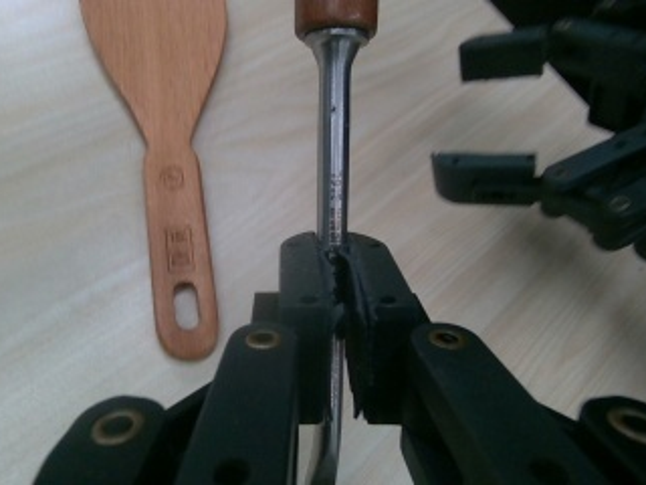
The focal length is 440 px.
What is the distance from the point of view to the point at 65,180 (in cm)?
17.7

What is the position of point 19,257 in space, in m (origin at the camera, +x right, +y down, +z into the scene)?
(-0.118, 0.006, 0.160)

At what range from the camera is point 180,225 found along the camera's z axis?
17.9cm

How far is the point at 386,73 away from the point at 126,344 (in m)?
0.213

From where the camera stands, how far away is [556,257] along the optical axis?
263 millimetres

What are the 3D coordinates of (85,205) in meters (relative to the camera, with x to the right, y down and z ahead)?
(-0.100, -0.016, 0.177)

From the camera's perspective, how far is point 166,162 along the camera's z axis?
0.616ft

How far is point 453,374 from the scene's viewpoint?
0.066 m

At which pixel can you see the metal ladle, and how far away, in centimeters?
[334,140], 9.7 centimeters

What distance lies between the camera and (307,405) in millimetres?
80

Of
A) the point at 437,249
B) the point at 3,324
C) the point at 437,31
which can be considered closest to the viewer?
the point at 3,324

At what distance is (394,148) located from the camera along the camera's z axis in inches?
9.84

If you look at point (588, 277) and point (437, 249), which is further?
point (588, 277)

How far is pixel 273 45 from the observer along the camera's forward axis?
24.7 centimetres

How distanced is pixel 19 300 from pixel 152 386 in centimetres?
6.0

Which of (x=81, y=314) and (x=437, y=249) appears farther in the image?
(x=437, y=249)

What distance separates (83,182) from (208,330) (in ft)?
0.277

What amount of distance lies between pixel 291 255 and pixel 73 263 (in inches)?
4.51
